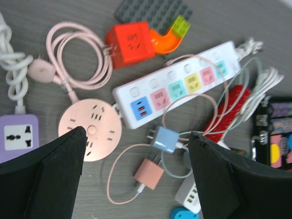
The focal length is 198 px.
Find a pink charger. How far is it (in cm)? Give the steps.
Pixel: (149, 173)
Endpoints: (143, 184), (155, 163)
Apparent span = sqrt((155 - 143)^2 + (184 - 163)^2) = 24 px
True span: about 4.3 cm
Depth = focal length * true span / apparent span = 198 * 4.3 / 24 = 35.5 cm
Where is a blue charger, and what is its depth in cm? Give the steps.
Pixel: (165, 139)
Endpoints: (153, 134), (176, 143)
Apparent span = sqrt((176 - 153)^2 + (143 - 134)^2) = 25 px
True span: about 4.8 cm
Depth = focal length * true span / apparent span = 198 * 4.8 / 25 = 38.0 cm
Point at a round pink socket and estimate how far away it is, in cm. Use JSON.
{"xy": [91, 128], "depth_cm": 31.4}
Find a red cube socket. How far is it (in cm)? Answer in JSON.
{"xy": [131, 43], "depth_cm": 31.0}
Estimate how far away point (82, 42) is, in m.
0.336
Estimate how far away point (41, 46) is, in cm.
31.0
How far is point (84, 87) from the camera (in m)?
0.320
